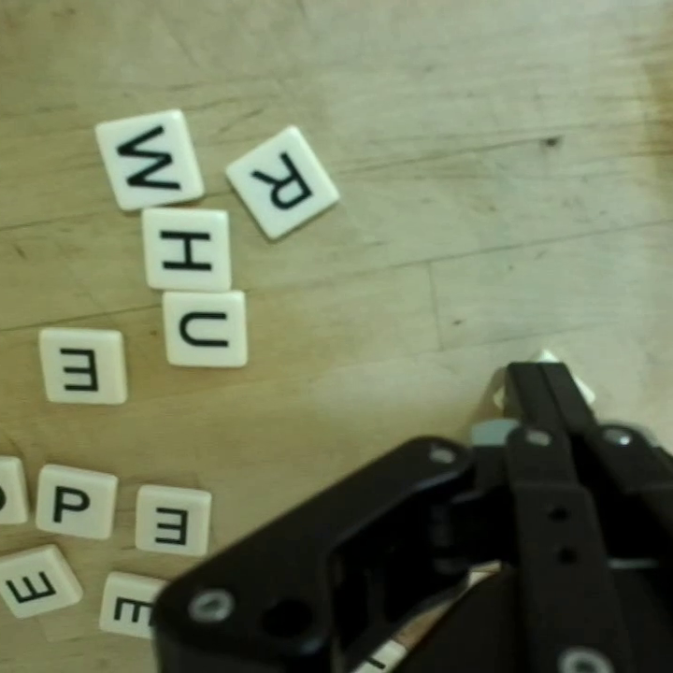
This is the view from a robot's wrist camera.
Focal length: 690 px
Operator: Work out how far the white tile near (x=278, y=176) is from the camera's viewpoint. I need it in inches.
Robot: Roughly 5.9 in.
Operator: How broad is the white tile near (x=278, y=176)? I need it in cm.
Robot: Roughly 1.9 cm.
